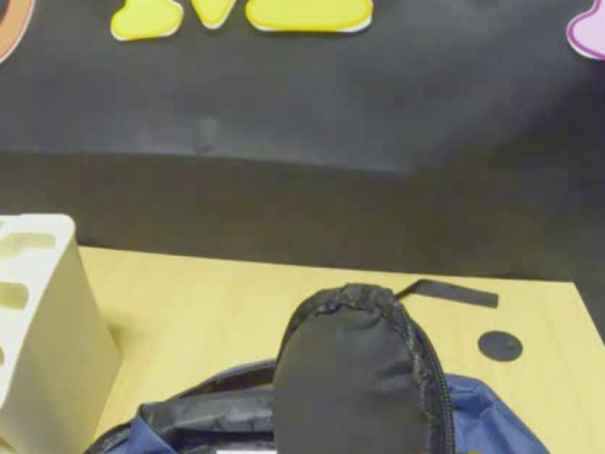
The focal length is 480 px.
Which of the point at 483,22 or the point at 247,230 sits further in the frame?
the point at 247,230

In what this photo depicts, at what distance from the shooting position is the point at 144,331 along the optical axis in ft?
1.937

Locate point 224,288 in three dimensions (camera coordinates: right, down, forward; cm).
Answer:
(-11.1, 9.3, 66.2)

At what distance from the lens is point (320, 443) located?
6.56 inches

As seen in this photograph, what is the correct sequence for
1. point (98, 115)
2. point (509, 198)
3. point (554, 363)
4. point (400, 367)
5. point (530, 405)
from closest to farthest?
point (400, 367), point (530, 405), point (554, 363), point (509, 198), point (98, 115)

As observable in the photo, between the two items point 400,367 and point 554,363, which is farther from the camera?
point 554,363

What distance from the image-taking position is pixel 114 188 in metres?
0.695

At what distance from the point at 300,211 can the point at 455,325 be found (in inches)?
10.27

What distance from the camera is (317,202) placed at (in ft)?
2.028

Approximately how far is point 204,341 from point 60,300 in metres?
0.207

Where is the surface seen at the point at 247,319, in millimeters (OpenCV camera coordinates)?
(-72, 128, 600)

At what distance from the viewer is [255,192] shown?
63.3 centimetres

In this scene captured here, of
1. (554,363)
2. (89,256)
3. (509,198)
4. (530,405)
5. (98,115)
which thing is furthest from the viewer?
(89,256)

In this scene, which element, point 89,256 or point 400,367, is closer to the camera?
point 400,367

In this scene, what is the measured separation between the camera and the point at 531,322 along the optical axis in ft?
1.809

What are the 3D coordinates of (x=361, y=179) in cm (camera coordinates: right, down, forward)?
(7.0, -6.6, 58.1)

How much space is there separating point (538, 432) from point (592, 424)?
0.065 m

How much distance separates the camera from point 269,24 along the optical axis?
1.718ft

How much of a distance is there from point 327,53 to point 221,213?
28.3 centimetres

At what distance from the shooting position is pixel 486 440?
0.347m

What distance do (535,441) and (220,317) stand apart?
0.415 metres

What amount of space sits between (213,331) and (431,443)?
48.9 cm

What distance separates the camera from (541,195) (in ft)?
1.755
